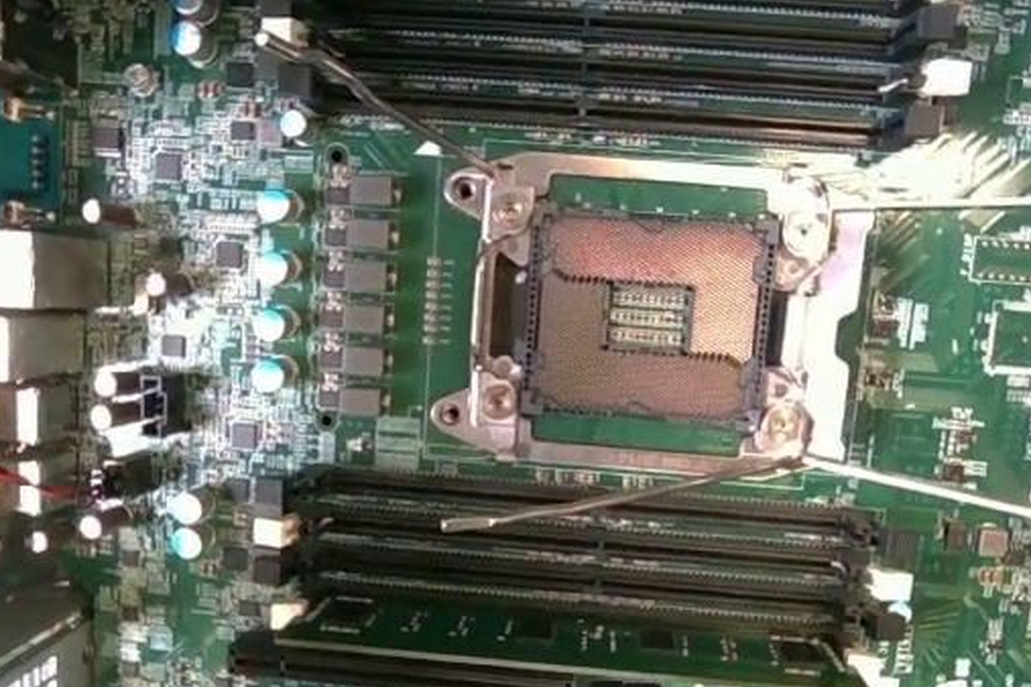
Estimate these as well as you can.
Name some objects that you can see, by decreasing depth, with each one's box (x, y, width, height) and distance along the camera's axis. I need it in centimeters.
- black PCIe slot: [325, 498, 545, 75]; 20.6 cm
- cylindrical capacitor: [98, 453, 63, 47]; 20.6 cm
- black PCIe slot: [291, 465, 585, 76]; 20.5 cm
- cylindrical capacitor: [169, 524, 45, 37]; 20.4 cm
- cylindrical capacitor: [167, 486, 51, 40]; 20.3 cm
- cylindrical capacitor: [77, 504, 55, 37]; 20.1 cm
- cylindrical capacitor: [250, 356, 49, 38]; 19.8 cm
- cylindrical capacitor: [89, 394, 70, 39]; 19.7 cm
- cylindrical capacitor: [122, 61, 39, 39]; 19.6 cm
- cylindrical capacitor: [252, 305, 49, 39]; 19.6 cm
- cylindrical capacitor: [254, 250, 49, 37]; 19.5 cm
- cylindrical capacitor: [256, 189, 49, 37]; 19.3 cm
- cylindrical capacitor: [81, 199, 57, 29]; 19.1 cm
- cylindrical capacitor: [279, 108, 40, 36]; 19.0 cm
- cylindrical capacitor: [171, 20, 49, 49]; 18.9 cm

